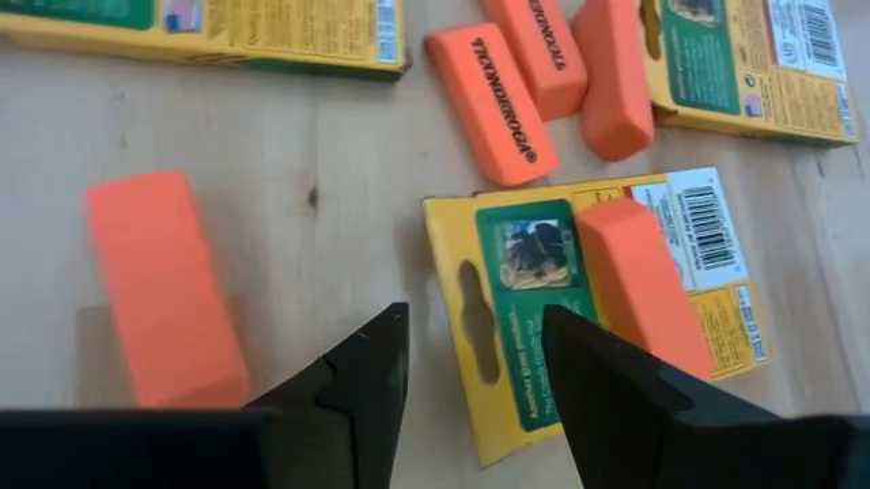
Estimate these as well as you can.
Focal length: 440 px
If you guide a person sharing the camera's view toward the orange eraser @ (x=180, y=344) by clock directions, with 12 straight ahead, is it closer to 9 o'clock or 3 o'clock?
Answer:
9 o'clock.
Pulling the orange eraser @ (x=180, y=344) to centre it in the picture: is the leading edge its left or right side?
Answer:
Right.
